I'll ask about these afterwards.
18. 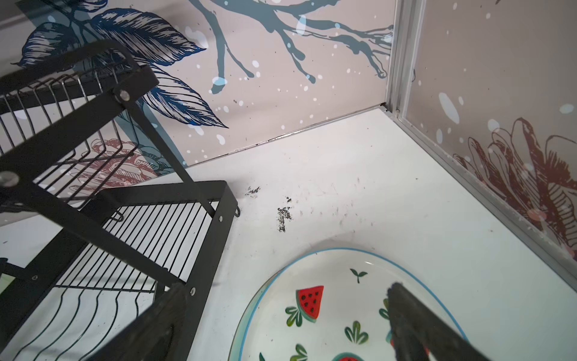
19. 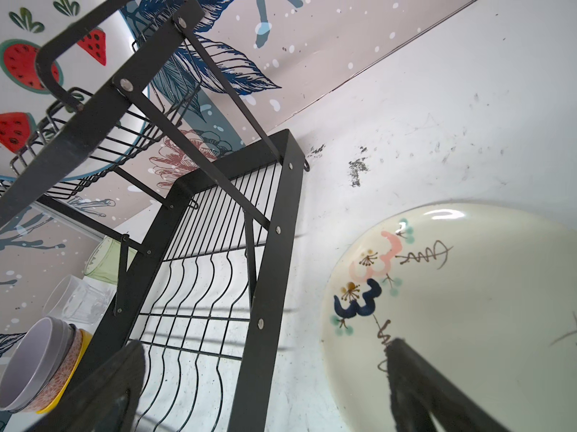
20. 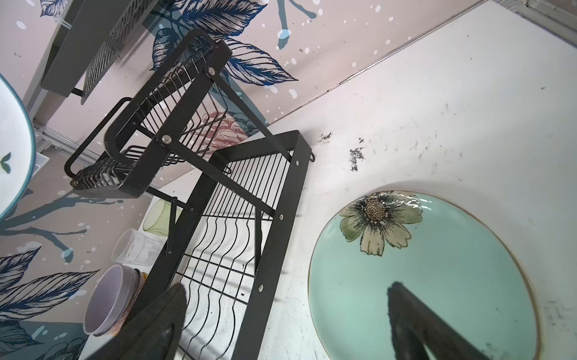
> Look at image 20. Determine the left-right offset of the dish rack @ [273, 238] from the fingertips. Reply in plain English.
Laterally, the dish rack @ [273, 238] lies away from the gripper tips by 0.7 inches to the left.
